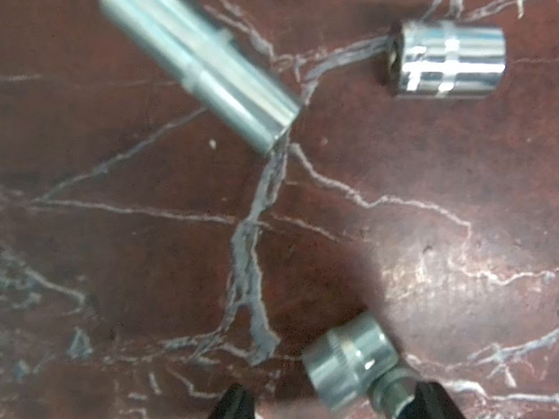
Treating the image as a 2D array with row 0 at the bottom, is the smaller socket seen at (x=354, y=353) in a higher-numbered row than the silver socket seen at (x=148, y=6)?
no
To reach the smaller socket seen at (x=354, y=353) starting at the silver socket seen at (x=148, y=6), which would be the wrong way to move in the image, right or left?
left
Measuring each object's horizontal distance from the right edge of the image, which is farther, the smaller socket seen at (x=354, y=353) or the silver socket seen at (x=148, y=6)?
the silver socket
